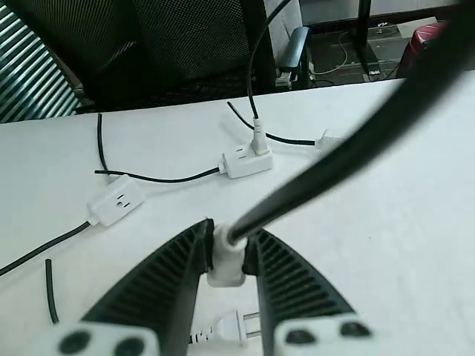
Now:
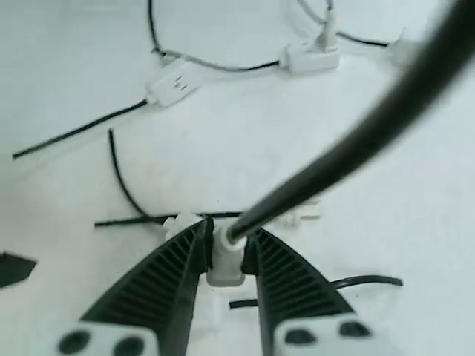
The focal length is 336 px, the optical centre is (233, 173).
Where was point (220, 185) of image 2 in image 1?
hidden
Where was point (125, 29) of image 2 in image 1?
[71, 155]
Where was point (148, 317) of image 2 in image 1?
on the gripper
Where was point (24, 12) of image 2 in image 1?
out of view
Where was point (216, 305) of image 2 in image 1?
out of view
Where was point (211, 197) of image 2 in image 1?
hidden
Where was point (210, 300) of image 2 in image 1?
out of view
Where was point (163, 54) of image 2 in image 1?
[108, 174]
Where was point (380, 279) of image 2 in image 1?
out of view
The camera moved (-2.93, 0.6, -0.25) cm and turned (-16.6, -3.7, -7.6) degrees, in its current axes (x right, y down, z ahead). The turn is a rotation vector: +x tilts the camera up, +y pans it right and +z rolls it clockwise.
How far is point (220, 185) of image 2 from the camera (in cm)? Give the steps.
In image 1: hidden, so can't triangulate
Depth: about 27.3 cm
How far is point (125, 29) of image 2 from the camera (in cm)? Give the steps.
In image 1: (71, 155)
Lens distortion: small
Corrected for the turn = (71, 155) rotated by (16.6, 3.7, 7.6) degrees = (98, 34)
Parallax in x = 98 - 125 = -27 px
Pixels from centre = 98 - 233 = -135 px
Depth = (focal length * move right - pixels from centre * move ahead) / parallax = (336 * (-2.93) - (-135) * (-0.25)) / (-27) = (-984.48 - 33.75) / (-27) = -1018.23 / (-27) = 37.7 cm
